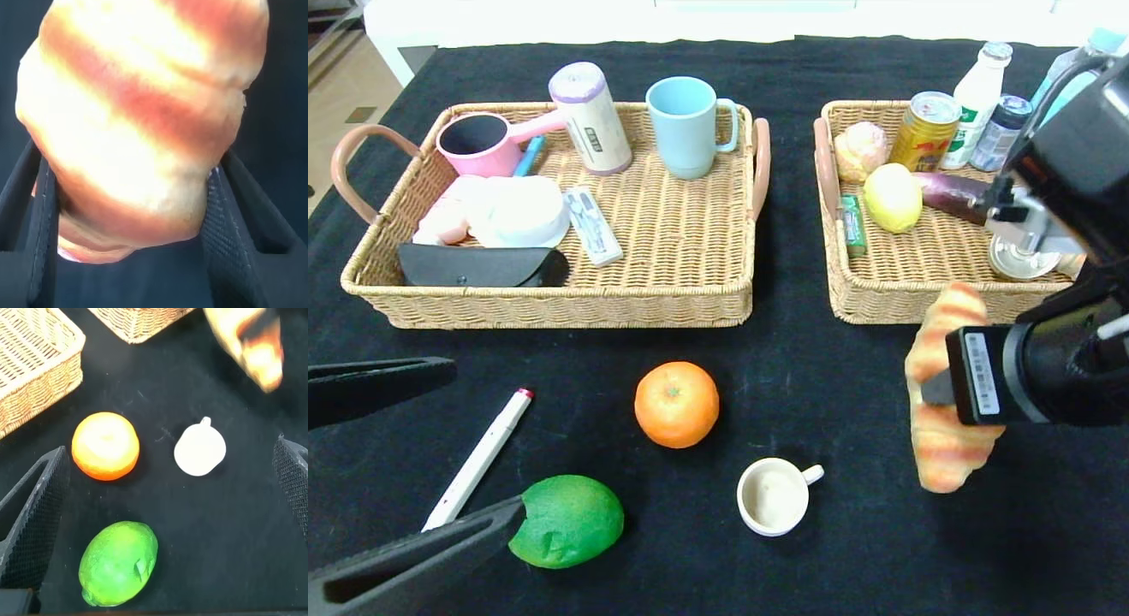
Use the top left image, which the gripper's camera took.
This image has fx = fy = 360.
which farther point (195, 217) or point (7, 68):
Point (7, 68).
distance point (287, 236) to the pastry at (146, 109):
4.2 cm.
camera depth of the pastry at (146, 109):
8.5 cm.
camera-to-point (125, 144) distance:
8.8 cm.
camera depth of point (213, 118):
9.2 cm.
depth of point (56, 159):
9.0 cm.
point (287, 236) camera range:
8.4 cm.
